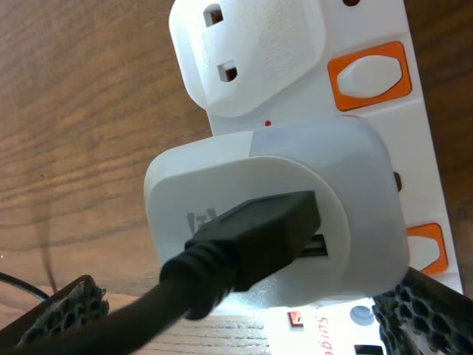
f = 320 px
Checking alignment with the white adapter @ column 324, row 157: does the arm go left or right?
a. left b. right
b.
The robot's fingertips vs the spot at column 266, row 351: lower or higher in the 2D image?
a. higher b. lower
a.
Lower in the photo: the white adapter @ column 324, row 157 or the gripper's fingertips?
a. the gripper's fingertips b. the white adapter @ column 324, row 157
a.
